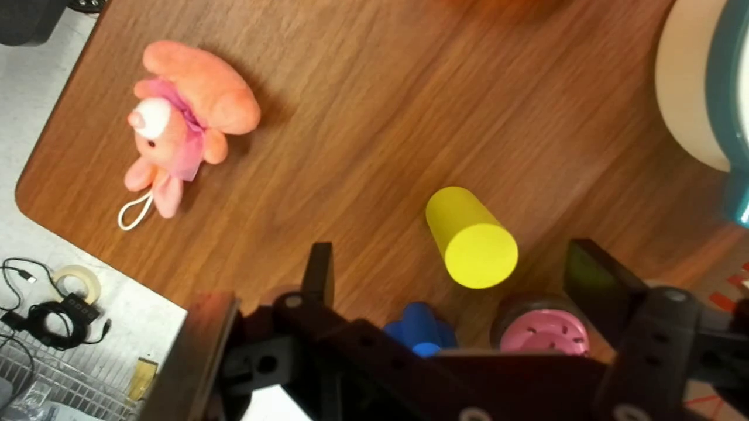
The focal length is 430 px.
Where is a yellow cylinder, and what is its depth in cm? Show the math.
Location: (477, 246)
Edges: (444, 259), (492, 215)
Apparent size = √((492 - 444)² + (259 - 215)²) = 65 px
Actual size ≈ 2.7 cm
Distance = focal length · actual size / apparent size = 430 · 2.7 / 65 = 17.9 cm
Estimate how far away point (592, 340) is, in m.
0.260
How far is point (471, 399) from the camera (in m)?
0.073
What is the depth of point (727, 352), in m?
0.112
